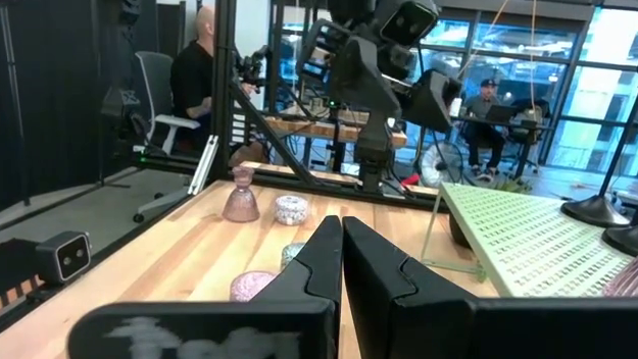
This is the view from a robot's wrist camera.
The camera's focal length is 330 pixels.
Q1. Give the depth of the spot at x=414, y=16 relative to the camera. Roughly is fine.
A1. The z-distance from the camera to the spot at x=414, y=16 is 0.3 meters.

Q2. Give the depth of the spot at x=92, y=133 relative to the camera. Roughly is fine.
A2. The z-distance from the camera to the spot at x=92, y=133 is 2.7 meters.

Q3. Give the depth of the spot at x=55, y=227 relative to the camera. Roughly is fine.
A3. The z-distance from the camera to the spot at x=55, y=227 is 2.1 meters.

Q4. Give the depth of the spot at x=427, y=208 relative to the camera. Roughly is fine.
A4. The z-distance from the camera to the spot at x=427, y=208 is 0.8 meters.

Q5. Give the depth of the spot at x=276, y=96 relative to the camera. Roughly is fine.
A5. The z-distance from the camera to the spot at x=276, y=96 is 2.1 meters.

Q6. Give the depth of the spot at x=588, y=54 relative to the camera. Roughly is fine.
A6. The z-distance from the camera to the spot at x=588, y=54 is 3.8 meters.

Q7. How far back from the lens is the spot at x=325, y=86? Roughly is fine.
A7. The range from the camera to the spot at x=325, y=86 is 0.3 meters.

